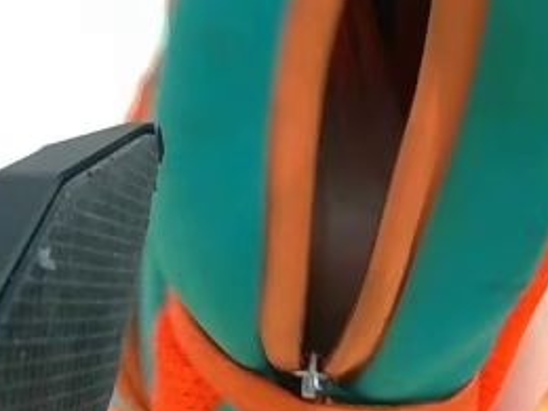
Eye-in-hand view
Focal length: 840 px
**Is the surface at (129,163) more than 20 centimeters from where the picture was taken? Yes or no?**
no

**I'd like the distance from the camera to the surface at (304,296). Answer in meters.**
Its depth is about 0.124 meters.

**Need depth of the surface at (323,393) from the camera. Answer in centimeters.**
Around 13.5 centimeters.

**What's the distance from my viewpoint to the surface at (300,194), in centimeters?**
I'd say 11.1 centimeters.

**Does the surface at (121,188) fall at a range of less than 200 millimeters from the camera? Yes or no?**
yes

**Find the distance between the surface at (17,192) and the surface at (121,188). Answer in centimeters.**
1.6 centimeters

